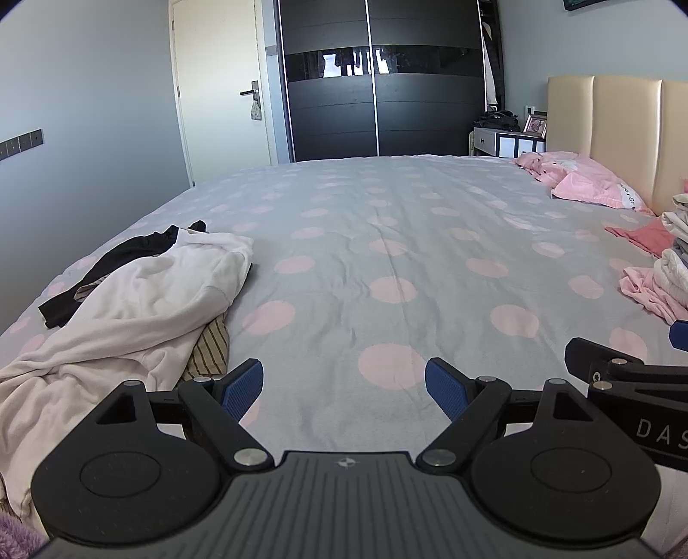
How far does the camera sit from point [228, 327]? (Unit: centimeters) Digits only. 41.2
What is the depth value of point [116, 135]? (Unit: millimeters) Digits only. 1549
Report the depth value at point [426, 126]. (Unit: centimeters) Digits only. 228.5
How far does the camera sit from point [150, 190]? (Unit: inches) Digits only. 79.2
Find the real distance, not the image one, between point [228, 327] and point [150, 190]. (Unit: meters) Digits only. 2.210
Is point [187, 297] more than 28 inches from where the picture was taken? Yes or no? no
